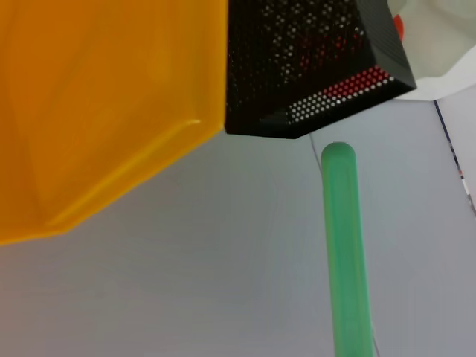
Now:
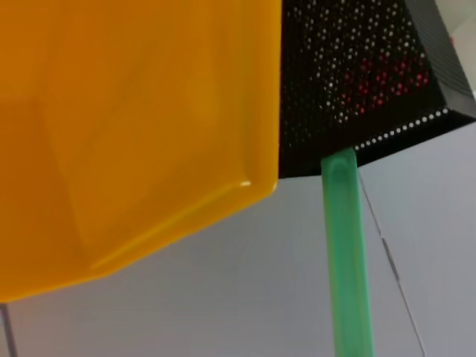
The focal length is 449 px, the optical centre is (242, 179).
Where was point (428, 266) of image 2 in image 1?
[377, 249]
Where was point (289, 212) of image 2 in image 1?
[247, 189]
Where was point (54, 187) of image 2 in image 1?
[13, 143]
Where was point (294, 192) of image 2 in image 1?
[253, 171]
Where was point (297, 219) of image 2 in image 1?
[254, 197]
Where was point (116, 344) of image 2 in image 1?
[70, 304]
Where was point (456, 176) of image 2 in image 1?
[407, 167]
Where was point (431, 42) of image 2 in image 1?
[371, 12]
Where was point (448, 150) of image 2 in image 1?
[401, 142]
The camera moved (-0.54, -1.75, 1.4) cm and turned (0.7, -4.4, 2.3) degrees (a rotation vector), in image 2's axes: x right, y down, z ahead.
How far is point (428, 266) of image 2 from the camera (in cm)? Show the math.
In image 1: (377, 249)
Lens distortion: small
Without the rotation = (377, 249) rotated by (-0.7, 4.4, -2.3) degrees = (419, 250)
Parallax in y = 250 - 266 = -16 px
Pixels from centre = 250 - 179 = 71 px
Depth = (focal length × move down - pixels from centre × move ahead) / parallax = (449 × (-1.75) - 71 × 1.4) / (-16) = (-785.75 - 99.4) / (-16) = -885.15 / (-16) = 55.3 cm
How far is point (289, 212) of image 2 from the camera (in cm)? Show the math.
In image 1: (247, 189)
Lens distortion: small
Without the rotation = (247, 189) rotated by (-0.7, 4.4, -2.3) degrees = (282, 194)
Parallax in y = 194 - 212 = -18 px
Pixels from centre = 194 - 179 = 15 px
Depth = (focal length × move down - pixels from centre × move ahead) / parallax = (449 × (-1.75) - 15 × 1.4) / (-18) = (-785.75 - 21) / (-18) = -806.75 / (-18) = 44.8 cm
